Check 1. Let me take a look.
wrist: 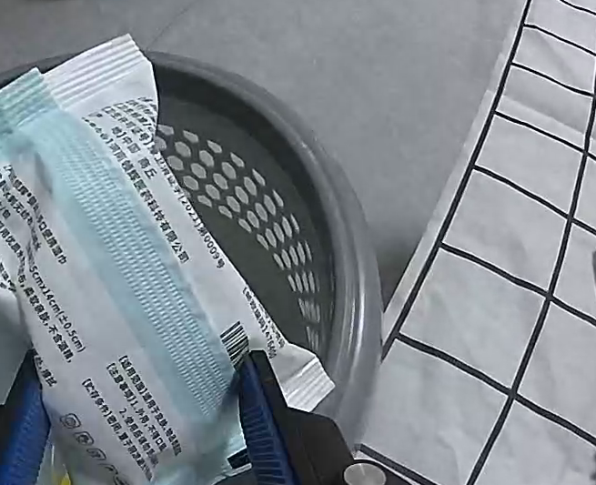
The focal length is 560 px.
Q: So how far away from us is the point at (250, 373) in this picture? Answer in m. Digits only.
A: 0.11
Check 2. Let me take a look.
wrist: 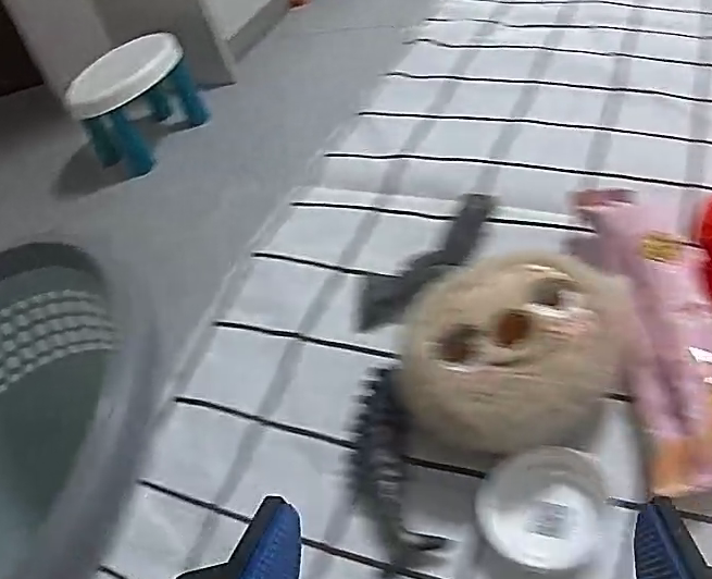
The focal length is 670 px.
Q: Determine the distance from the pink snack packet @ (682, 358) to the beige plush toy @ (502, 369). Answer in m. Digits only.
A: 0.06
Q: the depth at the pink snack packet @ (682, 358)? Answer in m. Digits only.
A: 0.19
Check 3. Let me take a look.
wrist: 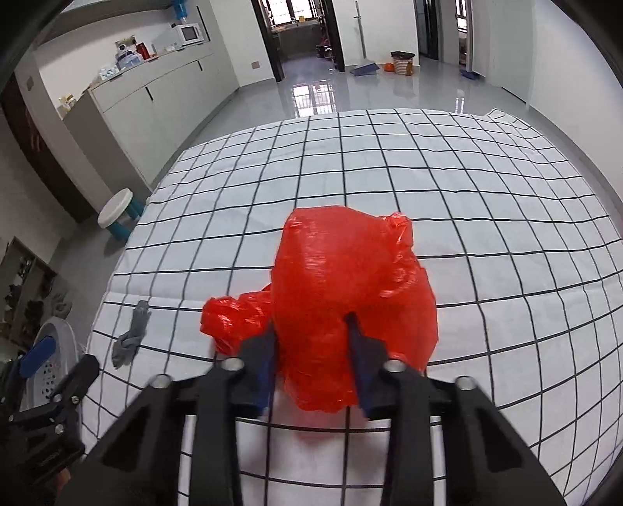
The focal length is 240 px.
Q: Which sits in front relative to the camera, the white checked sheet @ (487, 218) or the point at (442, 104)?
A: white checked sheet @ (487, 218)
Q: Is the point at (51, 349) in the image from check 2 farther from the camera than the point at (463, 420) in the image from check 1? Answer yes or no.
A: yes
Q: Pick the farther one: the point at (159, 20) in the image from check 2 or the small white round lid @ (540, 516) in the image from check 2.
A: point at (159, 20) in the image from check 2
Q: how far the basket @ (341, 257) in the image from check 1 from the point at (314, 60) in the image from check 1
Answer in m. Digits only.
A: 0.83
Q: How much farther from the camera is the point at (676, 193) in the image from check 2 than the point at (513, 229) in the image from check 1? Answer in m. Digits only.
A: 0.06
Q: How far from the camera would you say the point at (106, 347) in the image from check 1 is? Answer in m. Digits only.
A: 0.11
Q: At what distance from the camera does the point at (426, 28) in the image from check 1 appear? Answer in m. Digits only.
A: 0.98
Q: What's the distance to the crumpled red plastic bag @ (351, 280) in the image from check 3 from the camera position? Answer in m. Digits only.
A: 0.09
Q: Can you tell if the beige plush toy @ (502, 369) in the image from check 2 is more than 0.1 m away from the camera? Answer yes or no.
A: yes
